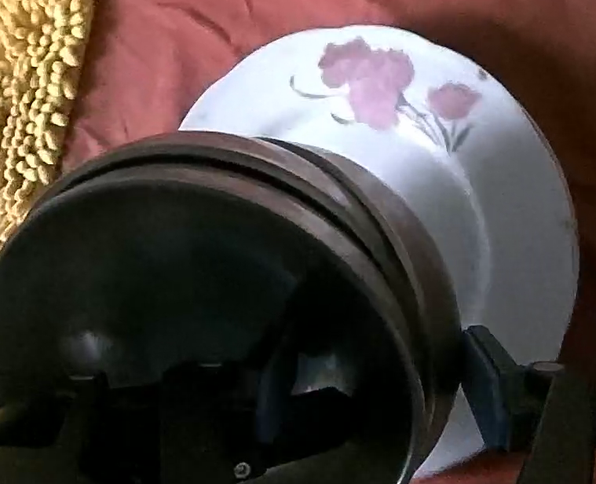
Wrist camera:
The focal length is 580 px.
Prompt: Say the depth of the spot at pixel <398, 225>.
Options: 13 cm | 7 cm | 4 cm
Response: 13 cm

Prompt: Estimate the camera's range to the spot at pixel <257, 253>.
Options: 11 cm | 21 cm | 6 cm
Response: 11 cm

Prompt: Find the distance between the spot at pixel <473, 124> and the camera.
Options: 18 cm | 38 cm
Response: 18 cm

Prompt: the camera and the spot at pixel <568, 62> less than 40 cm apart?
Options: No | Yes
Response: Yes

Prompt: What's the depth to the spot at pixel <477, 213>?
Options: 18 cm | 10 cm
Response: 18 cm

